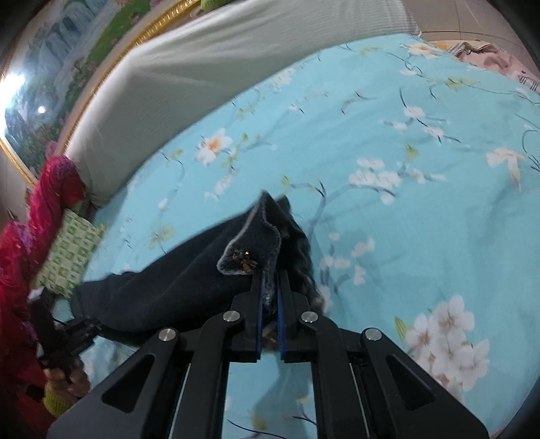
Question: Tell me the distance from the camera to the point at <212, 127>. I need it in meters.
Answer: 0.479 meters

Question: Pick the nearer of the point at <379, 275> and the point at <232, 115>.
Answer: the point at <379, 275>

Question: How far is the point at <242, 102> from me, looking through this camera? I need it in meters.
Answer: 0.462 meters

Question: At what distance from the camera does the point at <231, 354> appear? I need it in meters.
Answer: 0.064 meters

